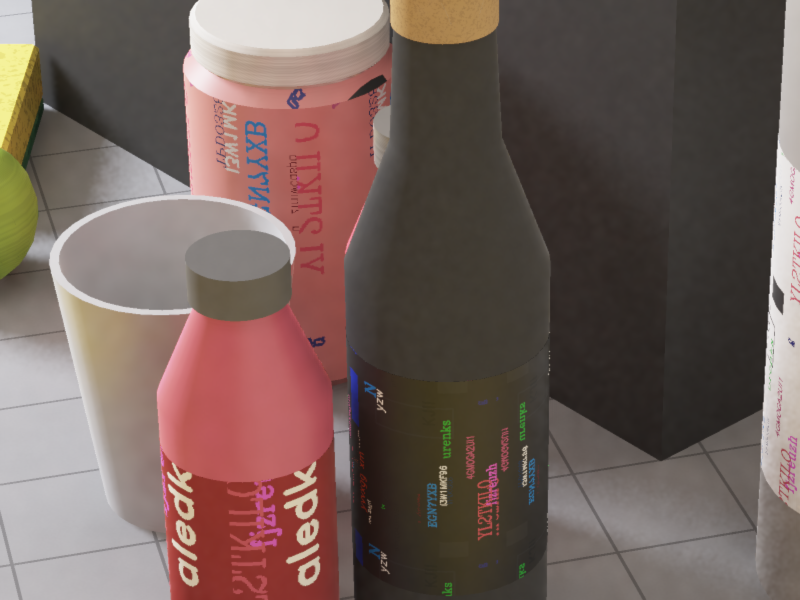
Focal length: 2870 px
From the camera's viewpoint, the closer of the spot at pixel 414,408 and the spot at pixel 579,413 is the spot at pixel 414,408.
From the camera's viewpoint, the closer of the spot at pixel 138,124 and the bottle near 247,434 is the bottle near 247,434.
From the camera's viewpoint, the closer of the spot at pixel 706,333 and the spot at pixel 184,177 is the spot at pixel 706,333.
The vector from the bottle near 247,434 to the spot at pixel 184,177 has a length of thirty-seven centimetres.
The camera depth at the spot at pixel 558,364 is one hundred two centimetres.
